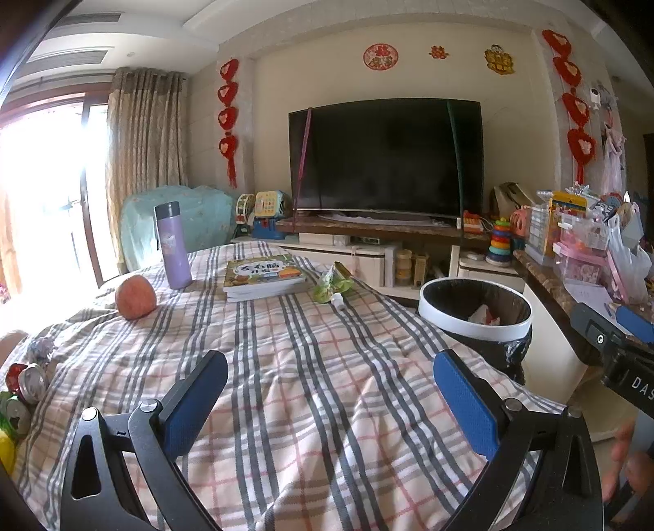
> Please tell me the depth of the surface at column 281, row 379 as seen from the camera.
Depth: 25.6 cm.
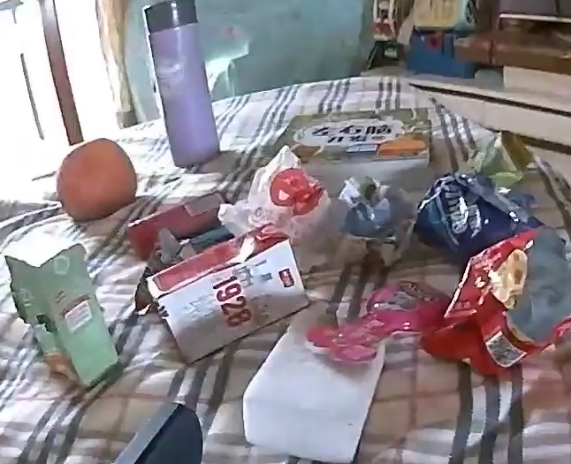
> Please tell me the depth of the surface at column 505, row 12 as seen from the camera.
Depth: 147.8 cm.
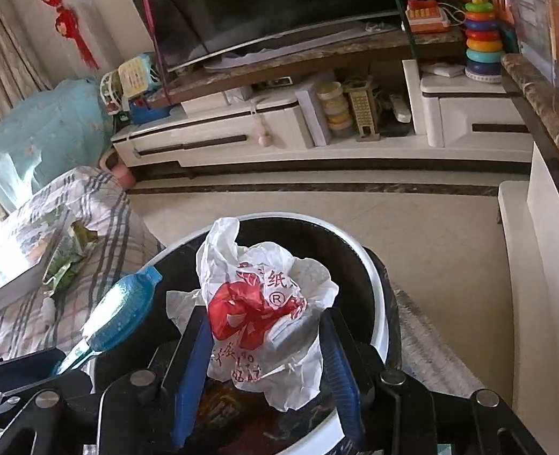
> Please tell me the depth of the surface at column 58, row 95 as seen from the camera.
Depth: 161.3 cm.
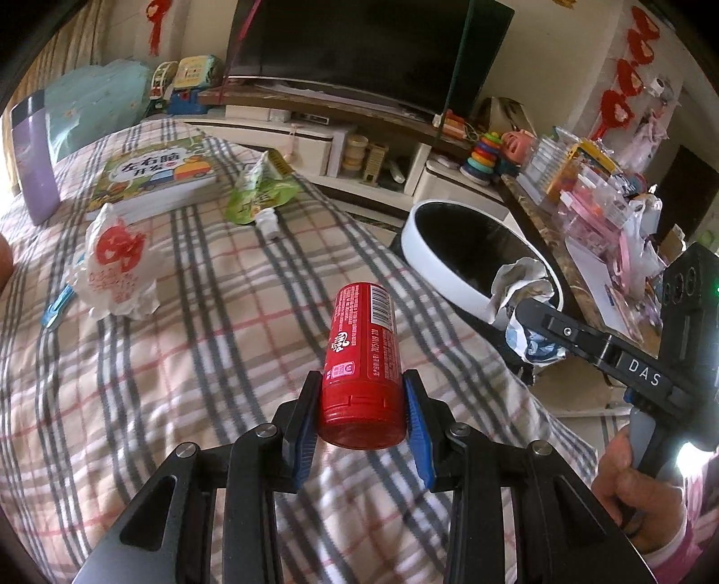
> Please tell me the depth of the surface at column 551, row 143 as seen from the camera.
Depth: 58.0 cm.
